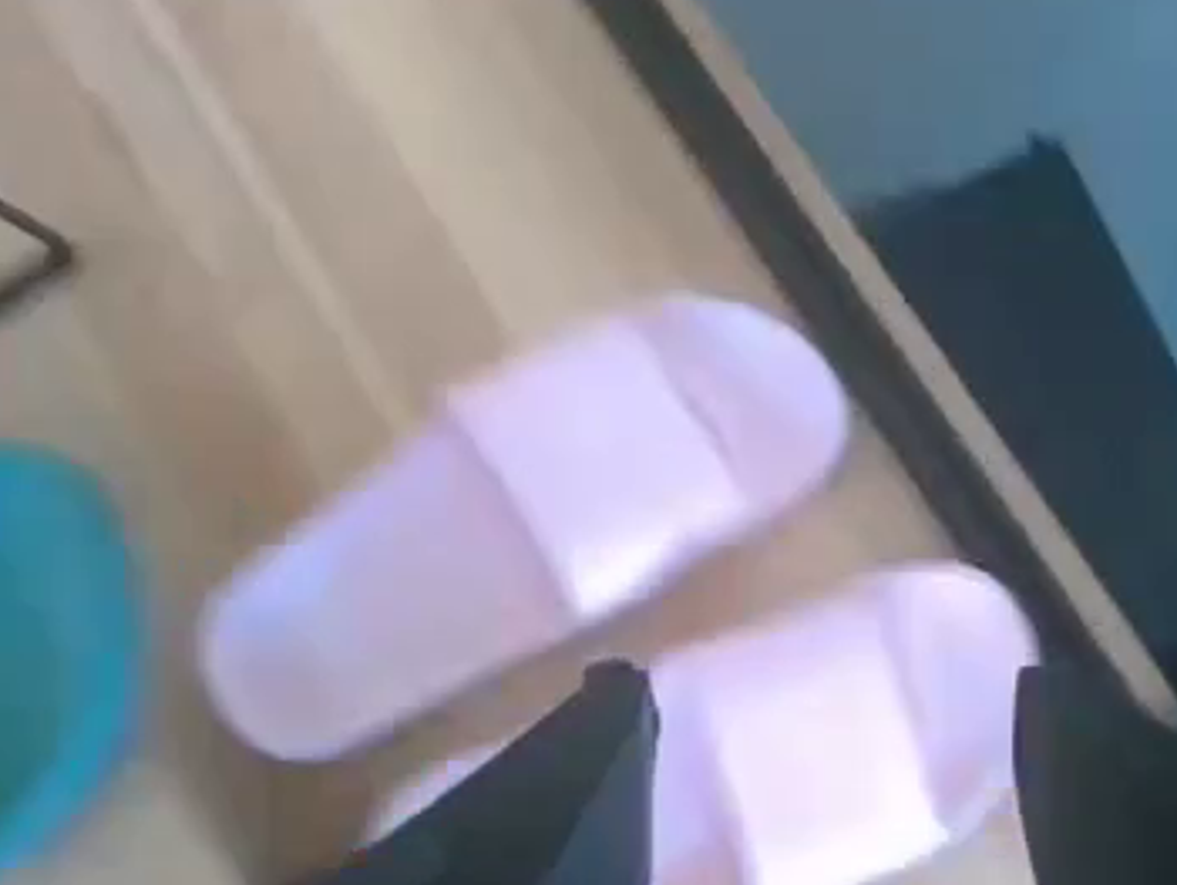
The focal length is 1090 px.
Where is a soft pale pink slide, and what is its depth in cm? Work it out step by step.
Location: (839, 711)
Edge pixels: (776, 625), (874, 875)
Size in the image = sqrt((874 - 776)^2 + (875 - 625)^2) = 269 px
Real size: about 9.4 cm
Distance = focal length * real size / size in the image = 1090 * 9.4 / 269 = 38.1 cm
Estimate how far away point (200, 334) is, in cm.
43.5
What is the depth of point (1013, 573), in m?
0.406
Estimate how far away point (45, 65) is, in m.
0.446
